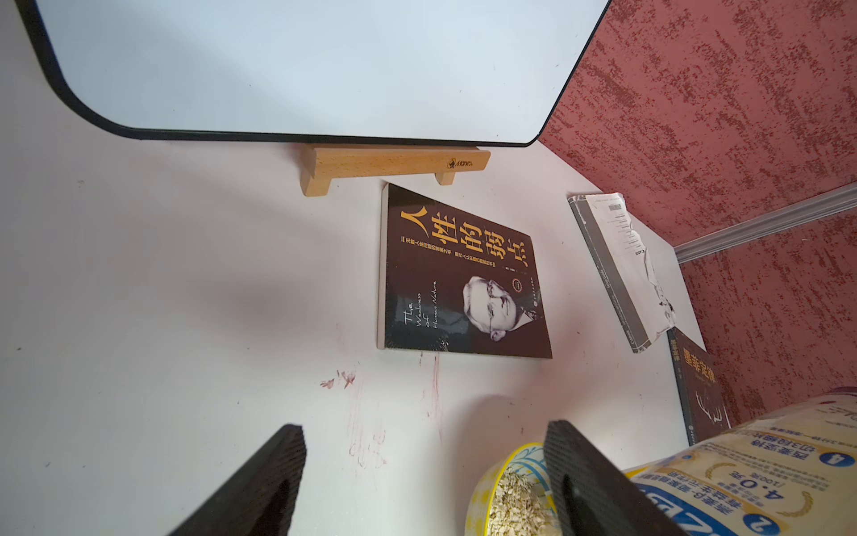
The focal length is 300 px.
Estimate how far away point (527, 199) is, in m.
0.447
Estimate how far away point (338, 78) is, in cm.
19.5
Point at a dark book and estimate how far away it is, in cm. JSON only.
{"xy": [459, 300], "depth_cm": 29.0}
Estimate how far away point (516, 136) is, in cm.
36.2
